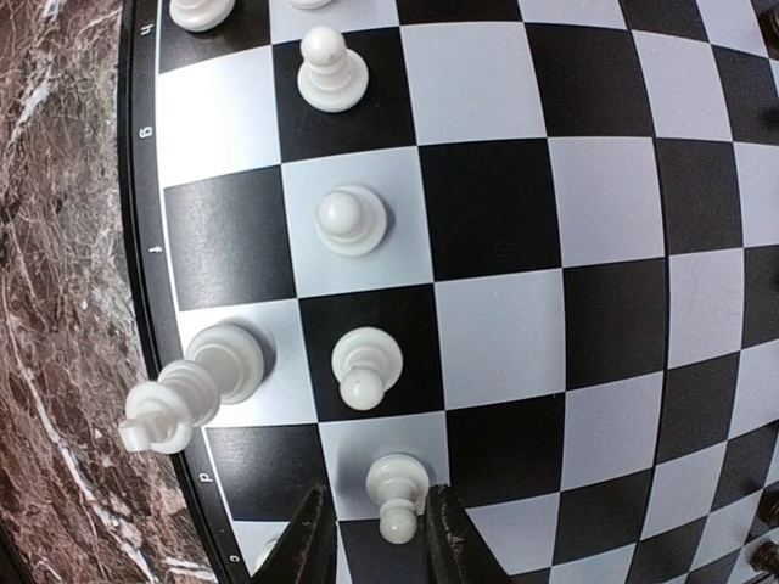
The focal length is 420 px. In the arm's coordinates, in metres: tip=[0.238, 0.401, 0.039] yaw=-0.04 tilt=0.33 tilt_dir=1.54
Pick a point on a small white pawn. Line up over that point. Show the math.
Small white pawn: pixel (396, 481)
Spot straight below the gripper: (380, 505)
Gap right in the image ≈ 0.004 m
Gap up in the image ≈ 0.006 m
Image right, in the arm's axes = (cos(yaw), sin(yaw)) = (cos(-0.04), sin(-0.04)) = (0.999, -0.040)
Image up, in the arm's axes = (-sin(yaw), cos(yaw)) = (0.040, 0.999)
Move = gap right · image right + gap up · image up = 0.004 · (0.999, -0.040) + 0.006 · (0.040, 0.999) = (0.004, 0.006) m
Goal = tip + move = (0.238, 0.401) + (0.004, 0.006) = (0.242, 0.407) m
Length of the move = √(0.004² + 0.006²) = 0.007 m
Already lined up (within 0.02 m)? 0.007 < 0.02, so yes
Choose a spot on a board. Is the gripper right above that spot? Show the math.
Board: pixel (569, 157)
Spot straight below the gripper: (380, 505)
Gap right in the image ≈ 0.046 m
Gap up in the image ≈ 0.084 m
Image right, in the arm's axes = (cos(yaw), sin(yaw)) = (cos(-0.04), sin(-0.04)) = (0.999, -0.040)
Image up, in the arm's axes = (-sin(yaw), cos(yaw)) = (0.040, 0.999)
Move = gap right · image right + gap up · image up = 0.046 · (0.999, -0.040) + 0.084 · (0.040, 0.999) = (0.049, 0.082) m
Goal = tip + move = (0.238, 0.401) + (0.049, 0.082) = (0.287, 0.483) m
Length of the move = √(0.049² + 0.082²) = 0.096 m
Lined up (within 0.02 m)? 0.096 ≥ 0.02, so no
